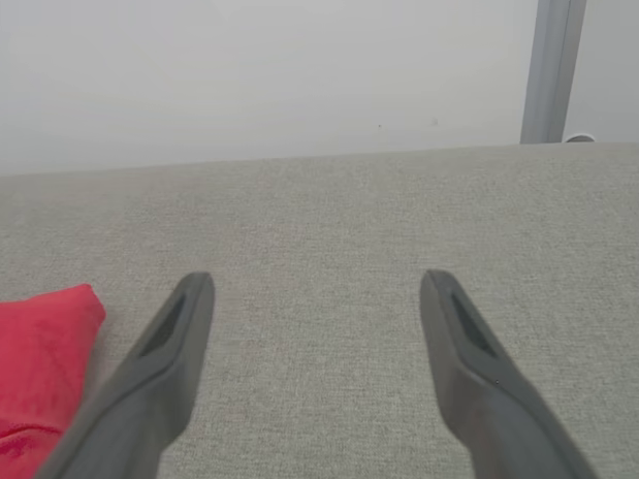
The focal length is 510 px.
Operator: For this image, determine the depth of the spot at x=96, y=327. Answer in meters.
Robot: ~0.272 meters.
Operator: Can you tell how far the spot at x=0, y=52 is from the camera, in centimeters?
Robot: ~57.0 centimeters.
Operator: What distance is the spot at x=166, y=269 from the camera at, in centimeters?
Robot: ~32.6 centimeters.
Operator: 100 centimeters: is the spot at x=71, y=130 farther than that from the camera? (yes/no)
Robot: No.
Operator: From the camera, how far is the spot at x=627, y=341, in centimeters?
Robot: ~25.5 centimeters.
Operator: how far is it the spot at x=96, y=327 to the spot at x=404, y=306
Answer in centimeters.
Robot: ~16.5 centimeters.
